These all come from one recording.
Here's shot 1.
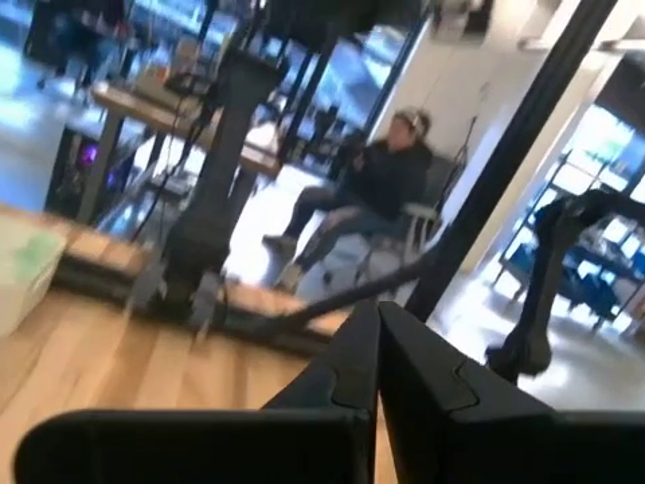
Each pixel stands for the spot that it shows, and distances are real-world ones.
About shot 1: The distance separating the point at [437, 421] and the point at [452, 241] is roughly 0.62 meters.
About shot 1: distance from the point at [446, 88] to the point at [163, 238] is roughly 4.21 meters
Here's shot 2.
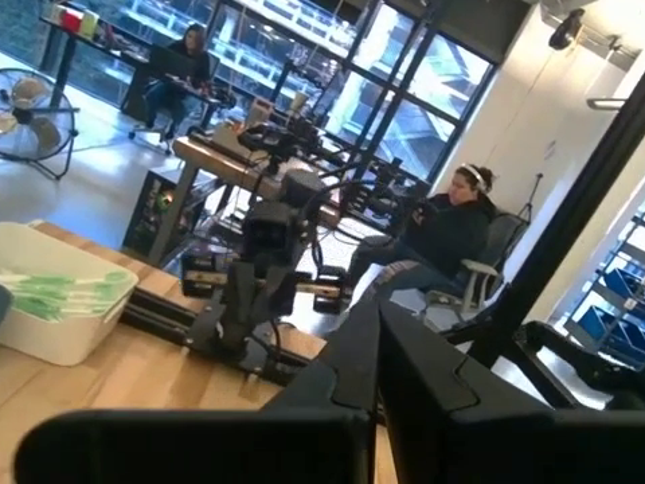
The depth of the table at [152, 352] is 0.62 meters.
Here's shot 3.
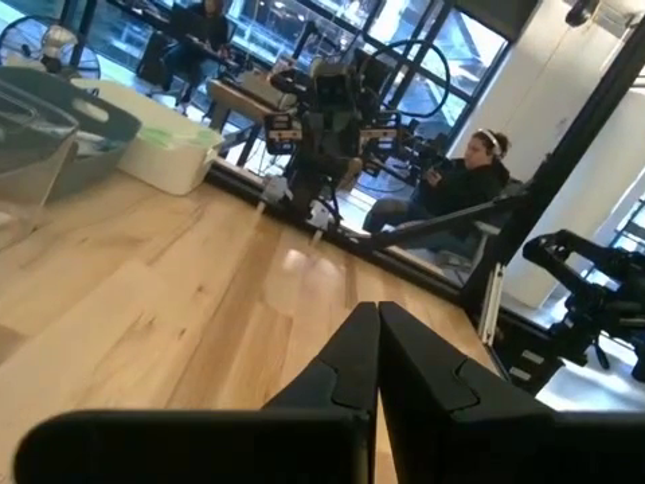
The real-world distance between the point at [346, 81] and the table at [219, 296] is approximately 0.32 meters.
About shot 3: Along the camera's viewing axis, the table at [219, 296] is 0.45 meters out.
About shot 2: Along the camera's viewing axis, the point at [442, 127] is 4.36 meters out.
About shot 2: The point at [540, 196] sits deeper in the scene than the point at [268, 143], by 2.28 meters.
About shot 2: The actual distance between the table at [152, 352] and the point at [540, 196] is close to 4.34 meters.
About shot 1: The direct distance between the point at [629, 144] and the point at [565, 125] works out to 0.96 meters.
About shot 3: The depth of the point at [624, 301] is 0.76 meters.
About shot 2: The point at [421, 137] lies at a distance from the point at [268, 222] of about 4.21 meters.
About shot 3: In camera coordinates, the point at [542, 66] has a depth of 4.15 meters.
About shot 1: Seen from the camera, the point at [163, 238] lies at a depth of 0.62 meters.
